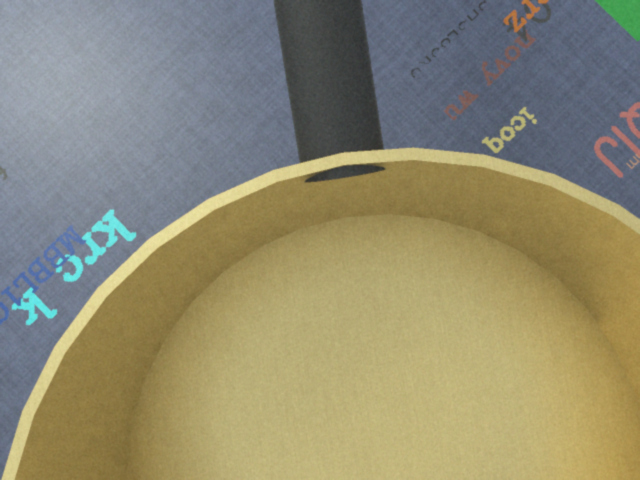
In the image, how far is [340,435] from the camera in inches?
12.88

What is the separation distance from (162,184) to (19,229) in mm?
56

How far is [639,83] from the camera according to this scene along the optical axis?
0.337 meters

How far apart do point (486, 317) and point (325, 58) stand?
14.3 centimetres

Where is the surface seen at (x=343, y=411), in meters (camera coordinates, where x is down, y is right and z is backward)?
(0.062, 0.009, -0.328)

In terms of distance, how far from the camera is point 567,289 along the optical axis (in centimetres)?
32.8

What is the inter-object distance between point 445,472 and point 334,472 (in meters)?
0.040

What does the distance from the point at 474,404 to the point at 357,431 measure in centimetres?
4.3

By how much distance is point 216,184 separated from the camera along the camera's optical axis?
338mm

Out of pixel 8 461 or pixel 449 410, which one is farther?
pixel 449 410

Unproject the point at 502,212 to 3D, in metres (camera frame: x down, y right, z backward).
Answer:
(-0.008, 0.056, -0.277)

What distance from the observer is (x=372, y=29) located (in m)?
0.341

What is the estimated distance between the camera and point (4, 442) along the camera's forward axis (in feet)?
1.097

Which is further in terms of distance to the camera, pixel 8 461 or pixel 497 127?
pixel 497 127

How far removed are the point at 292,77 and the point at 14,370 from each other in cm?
17.7

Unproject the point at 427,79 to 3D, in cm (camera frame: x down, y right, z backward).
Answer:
(-6.0, 4.0, -33.9)

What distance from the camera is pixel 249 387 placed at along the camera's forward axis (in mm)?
329

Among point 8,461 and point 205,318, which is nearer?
point 8,461

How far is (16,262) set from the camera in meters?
0.338

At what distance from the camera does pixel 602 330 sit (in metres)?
0.327

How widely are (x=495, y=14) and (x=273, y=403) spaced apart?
6.55 inches
